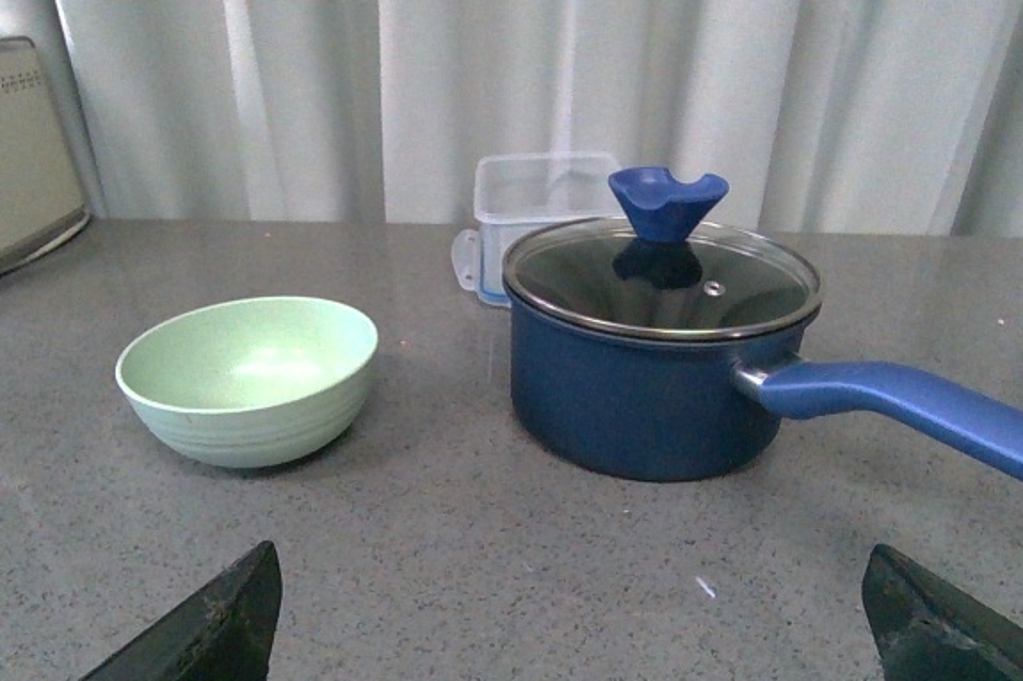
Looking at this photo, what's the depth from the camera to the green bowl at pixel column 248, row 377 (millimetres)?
433 mm

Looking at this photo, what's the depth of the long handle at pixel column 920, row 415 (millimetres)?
259 mm

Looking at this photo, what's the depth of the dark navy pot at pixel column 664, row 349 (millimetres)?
320 mm

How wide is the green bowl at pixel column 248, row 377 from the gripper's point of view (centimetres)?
12.4 cm

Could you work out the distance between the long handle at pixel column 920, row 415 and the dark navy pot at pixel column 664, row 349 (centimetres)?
10.5 cm

